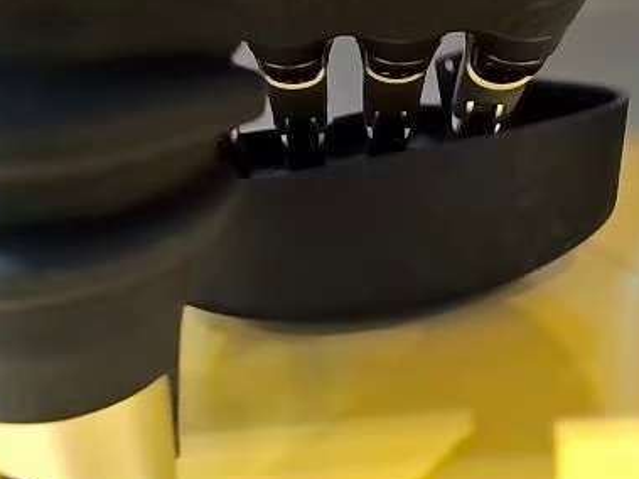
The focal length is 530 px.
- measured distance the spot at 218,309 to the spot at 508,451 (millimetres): 86
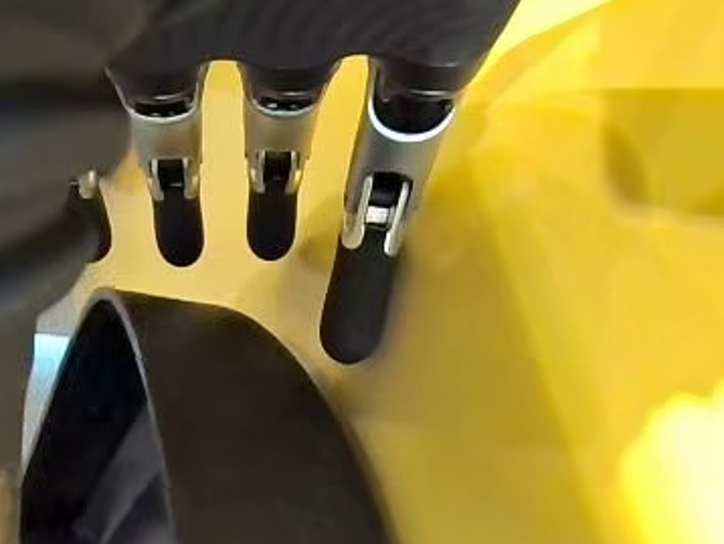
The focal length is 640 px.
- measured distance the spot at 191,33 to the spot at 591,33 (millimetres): 98
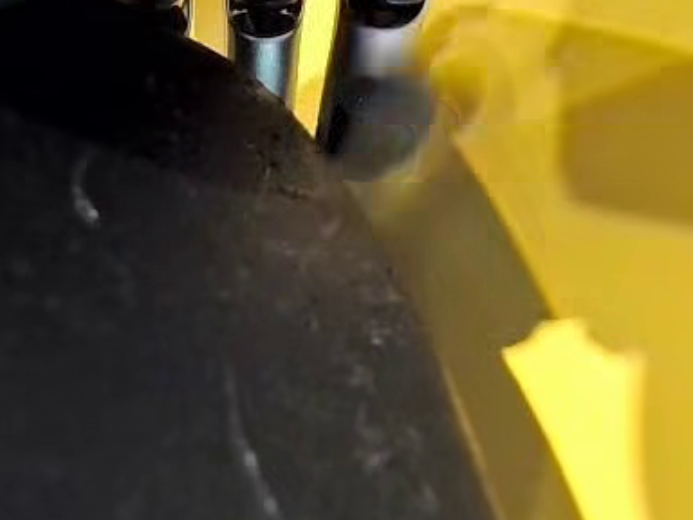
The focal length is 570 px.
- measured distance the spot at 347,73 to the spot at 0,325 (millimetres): 94
